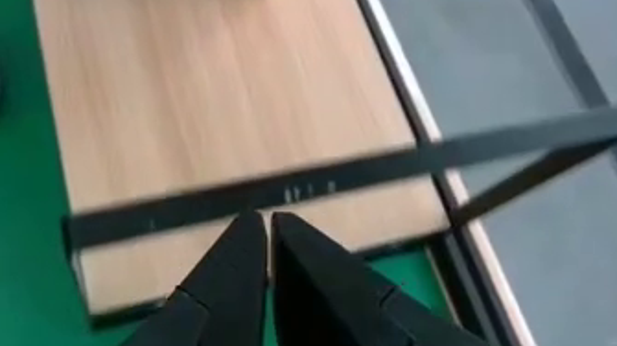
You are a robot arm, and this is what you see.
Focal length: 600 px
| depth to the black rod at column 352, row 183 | 179mm |
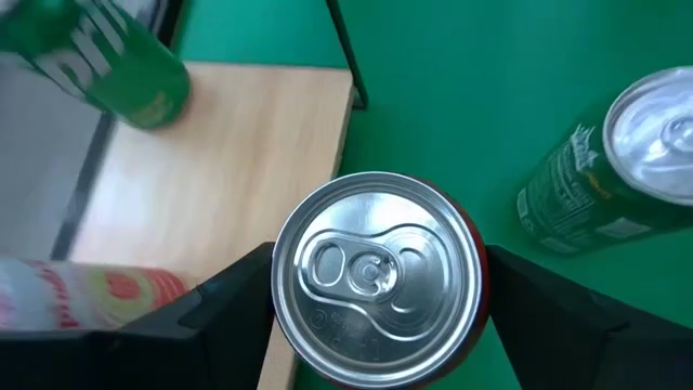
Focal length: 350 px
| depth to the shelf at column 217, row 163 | 260mm |
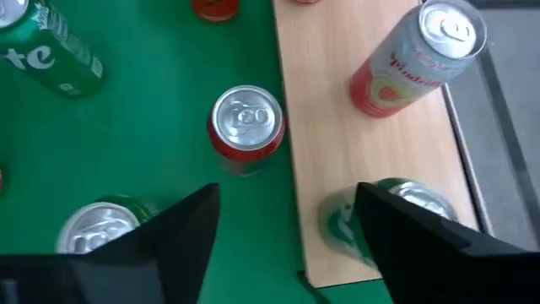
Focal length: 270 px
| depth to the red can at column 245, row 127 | 215mm |
